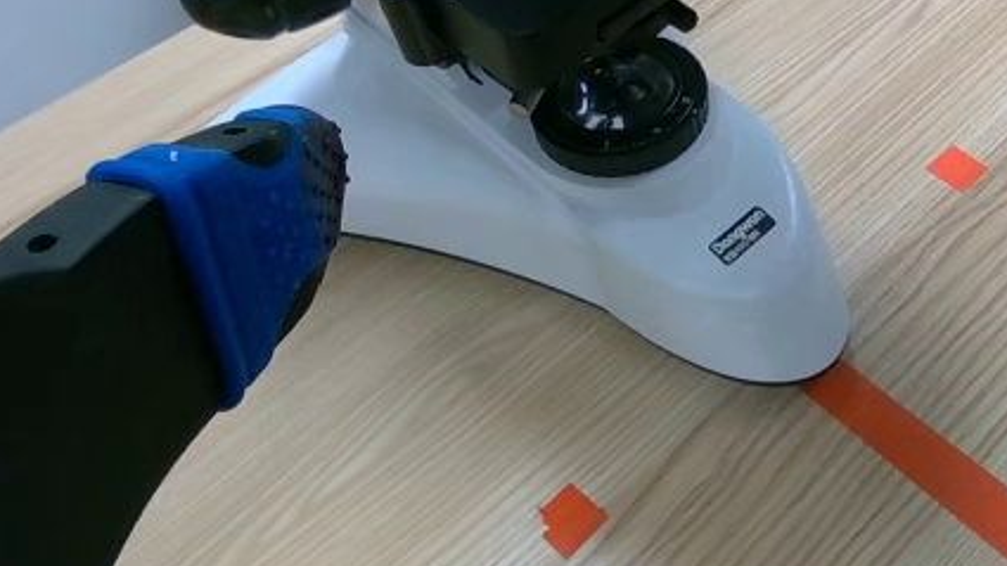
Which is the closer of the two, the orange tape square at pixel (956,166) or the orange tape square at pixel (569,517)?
the orange tape square at pixel (569,517)
